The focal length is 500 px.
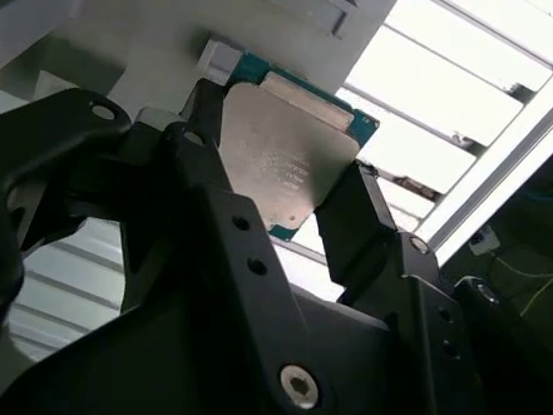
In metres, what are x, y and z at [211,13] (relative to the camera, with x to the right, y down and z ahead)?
(-0.033, -0.099, 0.244)

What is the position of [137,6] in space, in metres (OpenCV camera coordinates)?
(-0.071, -0.102, 0.241)

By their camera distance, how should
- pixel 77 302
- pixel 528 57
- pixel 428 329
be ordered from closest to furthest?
1. pixel 428 329
2. pixel 528 57
3. pixel 77 302

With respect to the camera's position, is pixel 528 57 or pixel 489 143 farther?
pixel 489 143

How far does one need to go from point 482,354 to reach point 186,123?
8.0 cm

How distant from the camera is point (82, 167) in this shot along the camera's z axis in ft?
0.317

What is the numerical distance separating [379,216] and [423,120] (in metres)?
0.178

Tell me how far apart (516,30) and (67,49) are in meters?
0.238

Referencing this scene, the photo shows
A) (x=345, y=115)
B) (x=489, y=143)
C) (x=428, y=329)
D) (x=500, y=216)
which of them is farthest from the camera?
(x=500, y=216)

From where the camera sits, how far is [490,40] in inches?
10.31

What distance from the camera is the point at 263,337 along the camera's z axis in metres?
0.066

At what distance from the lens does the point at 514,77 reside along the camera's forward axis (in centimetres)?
27.5

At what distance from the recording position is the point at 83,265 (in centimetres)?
35.7

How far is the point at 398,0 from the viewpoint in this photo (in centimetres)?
24.2

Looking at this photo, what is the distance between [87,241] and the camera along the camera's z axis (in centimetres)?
34.4

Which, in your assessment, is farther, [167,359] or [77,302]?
[77,302]

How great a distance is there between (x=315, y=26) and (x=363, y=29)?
2.4 cm

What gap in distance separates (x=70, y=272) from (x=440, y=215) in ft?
0.865

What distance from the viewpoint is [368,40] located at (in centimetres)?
25.3

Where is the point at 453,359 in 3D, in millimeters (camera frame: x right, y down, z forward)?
(29, 25, 85)

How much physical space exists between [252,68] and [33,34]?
0.398 ft

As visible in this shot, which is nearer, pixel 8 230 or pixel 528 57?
pixel 8 230

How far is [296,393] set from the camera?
63 mm
